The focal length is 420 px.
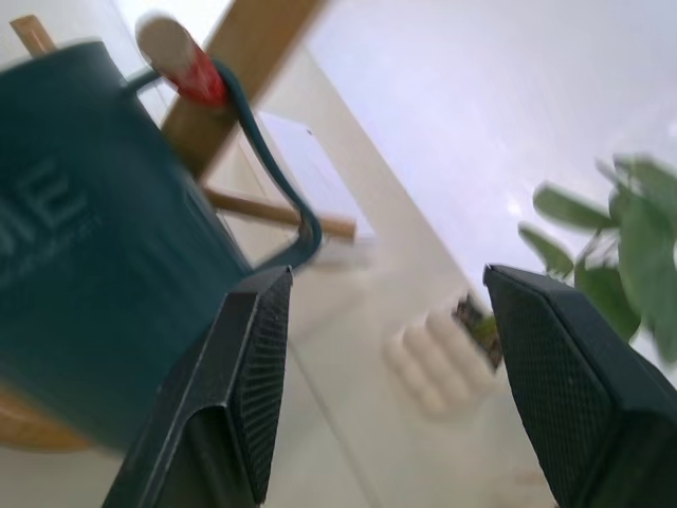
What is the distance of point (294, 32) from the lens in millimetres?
132

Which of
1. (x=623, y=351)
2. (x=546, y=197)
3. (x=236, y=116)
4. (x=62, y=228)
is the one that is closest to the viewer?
(x=623, y=351)

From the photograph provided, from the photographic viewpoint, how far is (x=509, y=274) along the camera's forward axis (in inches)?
3.53

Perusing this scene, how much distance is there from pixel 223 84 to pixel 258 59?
0.015 metres

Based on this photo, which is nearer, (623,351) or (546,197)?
(623,351)

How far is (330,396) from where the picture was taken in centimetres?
32.5

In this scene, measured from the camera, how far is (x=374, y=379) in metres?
0.373

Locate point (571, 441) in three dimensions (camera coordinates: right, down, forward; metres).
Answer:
(0.037, 0.029, 0.064)

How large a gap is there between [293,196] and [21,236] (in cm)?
8.7

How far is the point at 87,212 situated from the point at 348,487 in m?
0.256

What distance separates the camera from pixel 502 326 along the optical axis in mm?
92

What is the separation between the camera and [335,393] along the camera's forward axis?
33.2 cm

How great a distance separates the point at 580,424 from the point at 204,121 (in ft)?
0.437

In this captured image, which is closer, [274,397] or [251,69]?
[274,397]

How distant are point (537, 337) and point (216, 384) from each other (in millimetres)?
55

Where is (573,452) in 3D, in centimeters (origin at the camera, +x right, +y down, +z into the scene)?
(3.7, 3.1, 6.4)

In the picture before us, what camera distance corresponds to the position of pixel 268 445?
0.074 metres

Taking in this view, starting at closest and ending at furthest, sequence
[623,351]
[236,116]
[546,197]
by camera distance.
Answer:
[623,351] → [236,116] → [546,197]

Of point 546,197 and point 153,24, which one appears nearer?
point 153,24

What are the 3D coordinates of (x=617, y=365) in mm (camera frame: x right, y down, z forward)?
(41, 16, 60)

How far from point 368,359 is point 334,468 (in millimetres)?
116

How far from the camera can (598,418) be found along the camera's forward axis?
59mm

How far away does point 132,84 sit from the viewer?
0.118m
